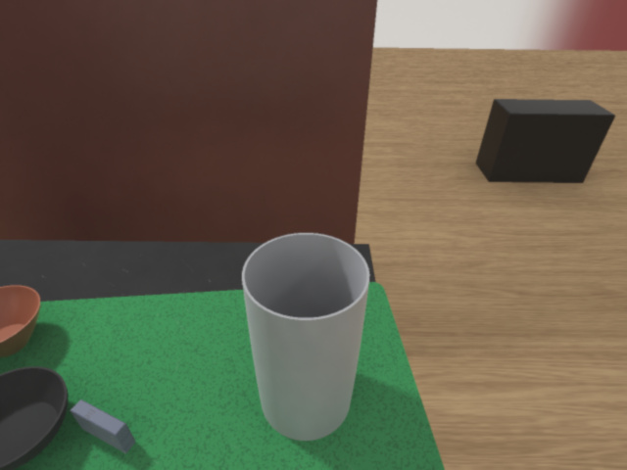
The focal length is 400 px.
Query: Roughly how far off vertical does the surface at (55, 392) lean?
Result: 32°
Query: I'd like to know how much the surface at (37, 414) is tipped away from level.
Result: 0°
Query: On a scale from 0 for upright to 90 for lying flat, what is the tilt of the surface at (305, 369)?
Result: 0°
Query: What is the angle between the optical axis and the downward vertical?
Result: 53°
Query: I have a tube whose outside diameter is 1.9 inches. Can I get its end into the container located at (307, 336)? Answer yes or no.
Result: yes
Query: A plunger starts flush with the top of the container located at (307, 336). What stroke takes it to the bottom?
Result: 6.1 inches
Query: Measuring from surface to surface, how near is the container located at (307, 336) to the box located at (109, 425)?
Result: 4.3 inches
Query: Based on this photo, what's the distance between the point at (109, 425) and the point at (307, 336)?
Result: 7.8 inches
